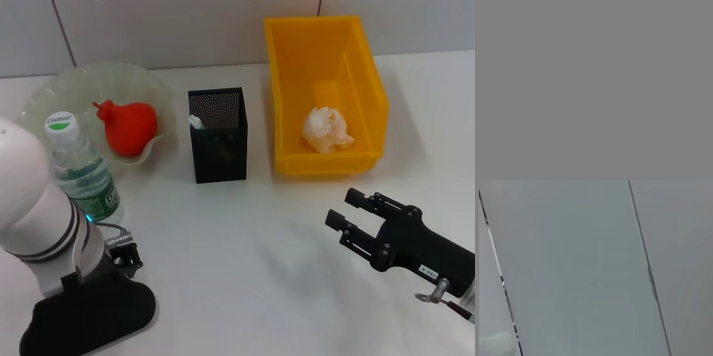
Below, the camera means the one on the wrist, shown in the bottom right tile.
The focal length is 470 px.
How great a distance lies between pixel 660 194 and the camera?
639 mm

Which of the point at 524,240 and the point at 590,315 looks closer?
the point at 590,315

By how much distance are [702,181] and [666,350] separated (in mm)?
243

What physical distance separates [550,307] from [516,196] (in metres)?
0.211

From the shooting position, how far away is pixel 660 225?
0.648 meters

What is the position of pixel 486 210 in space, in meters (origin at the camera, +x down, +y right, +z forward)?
(-0.113, -0.216, 0.983)

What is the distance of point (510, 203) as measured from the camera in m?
0.916

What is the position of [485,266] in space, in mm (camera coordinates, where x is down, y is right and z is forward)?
(-1, -216, 965)

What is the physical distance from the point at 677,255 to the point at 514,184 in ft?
1.273

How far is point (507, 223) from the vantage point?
0.935 meters

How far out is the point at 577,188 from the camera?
765mm

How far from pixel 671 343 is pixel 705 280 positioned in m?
0.114

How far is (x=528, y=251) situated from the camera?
2.951ft

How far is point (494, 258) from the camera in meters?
0.980

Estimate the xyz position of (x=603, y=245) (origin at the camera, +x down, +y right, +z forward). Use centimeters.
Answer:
(-3.5, 1.2, 74.1)

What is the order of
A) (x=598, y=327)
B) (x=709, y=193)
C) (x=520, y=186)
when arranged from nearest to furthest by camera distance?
(x=709, y=193)
(x=598, y=327)
(x=520, y=186)

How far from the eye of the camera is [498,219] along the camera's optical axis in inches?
37.66

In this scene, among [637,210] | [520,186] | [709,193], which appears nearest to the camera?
[709,193]

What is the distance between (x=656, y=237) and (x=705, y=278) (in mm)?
96

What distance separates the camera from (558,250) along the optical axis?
2.717 ft

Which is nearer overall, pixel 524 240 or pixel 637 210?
pixel 637 210

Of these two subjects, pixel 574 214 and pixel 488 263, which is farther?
pixel 488 263

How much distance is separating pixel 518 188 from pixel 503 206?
0.211 ft
